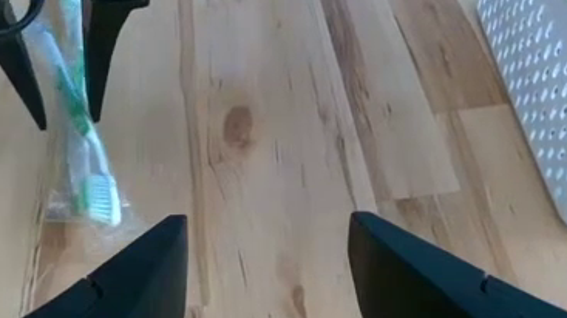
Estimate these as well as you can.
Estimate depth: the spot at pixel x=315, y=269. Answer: 24.3 cm.
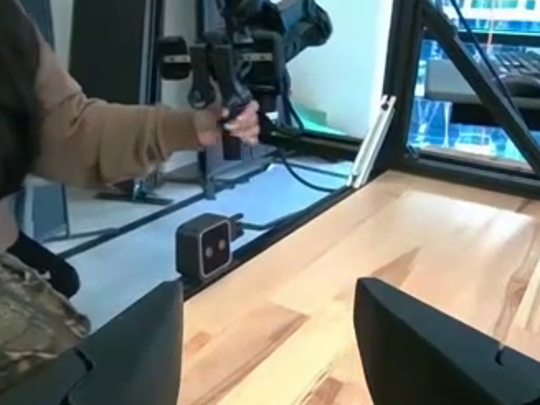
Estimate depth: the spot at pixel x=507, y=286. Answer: 49.4 cm.
